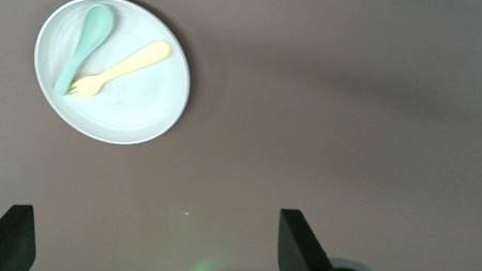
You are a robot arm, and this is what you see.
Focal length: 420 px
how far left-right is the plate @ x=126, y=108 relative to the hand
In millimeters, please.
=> It's 65 millimeters left.
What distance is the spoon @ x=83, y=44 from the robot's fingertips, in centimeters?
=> The fingertips are 37.8 centimeters from the spoon @ x=83, y=44.
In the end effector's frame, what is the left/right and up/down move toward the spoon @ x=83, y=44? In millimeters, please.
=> Aligning the claw with the spoon @ x=83, y=44 in the gripper's own frame takes 114 millimeters left and 69 millimeters up.
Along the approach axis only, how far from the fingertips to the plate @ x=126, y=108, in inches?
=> I'd say 15.3 inches.
